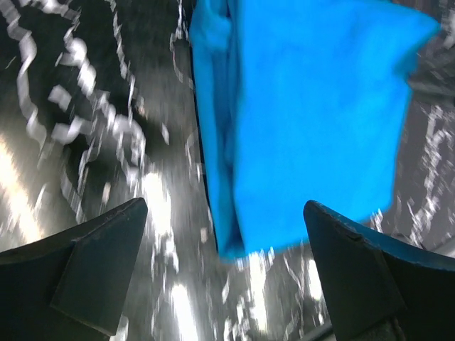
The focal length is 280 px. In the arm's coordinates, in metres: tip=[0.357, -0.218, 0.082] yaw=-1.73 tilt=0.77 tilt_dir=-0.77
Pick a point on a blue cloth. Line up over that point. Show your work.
Blue cloth: pixel (303, 92)
Going straight down, the gripper lands at: (176, 174)
Error right in the image ≈ 0.087 m
Error up in the image ≈ 0.063 m
Image right, in the arm's axes = (cos(yaw), sin(yaw)) = (cos(-1.73), sin(-1.73)) = (-0.159, -0.987)
Image up, in the arm's axes = (-sin(yaw), cos(yaw)) = (0.987, -0.159)
Move = error right × image right + error up × image up = 0.087 × (-0.159, -0.987) + 0.063 × (0.987, -0.159) = (0.048, -0.096) m
Goal = tip + move = (0.357, -0.218) + (0.048, -0.096) = (0.405, -0.314) m
Distance to move = √(0.048² + (-0.096)²) = 0.107 m
Lined up before moving (within 0.02 m)? 0.107 ≥ 0.02, so no
